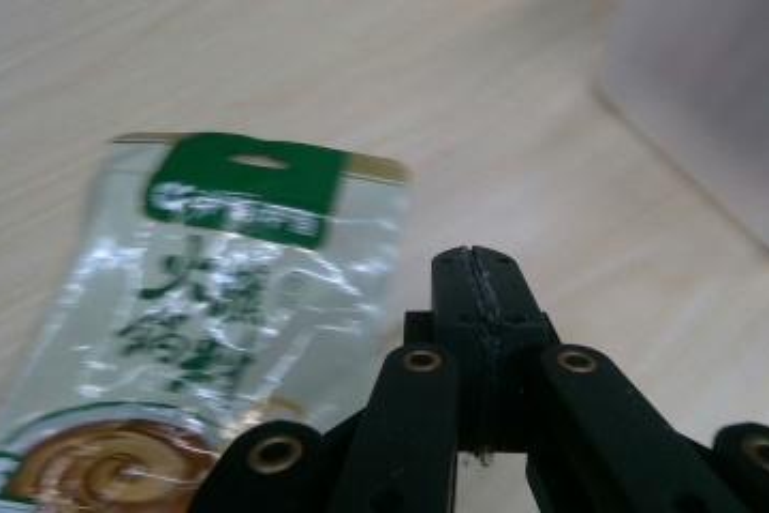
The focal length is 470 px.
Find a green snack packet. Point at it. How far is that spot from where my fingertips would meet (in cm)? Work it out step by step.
Where the fingertips would meet: pixel (469, 287), depth ≈ 11.4 cm
Green snack packet: pixel (216, 311), depth ≈ 16.9 cm
Ahead = object depth - fingertip depth = 16.9 - 11.4 = 5.5 cm
Right of the fingertips ≈ -8.7 cm
Down from the fingertips ≈ 1.2 cm
Straight-line distance = sqrt(ahead^2 + right^2 + down^2) = sqrt(5.5^2 + (-8.7)^2 + 1.2^2) = 10.4 cm
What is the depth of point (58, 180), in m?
0.198
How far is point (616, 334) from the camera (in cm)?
17.7
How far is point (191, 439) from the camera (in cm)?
14.8
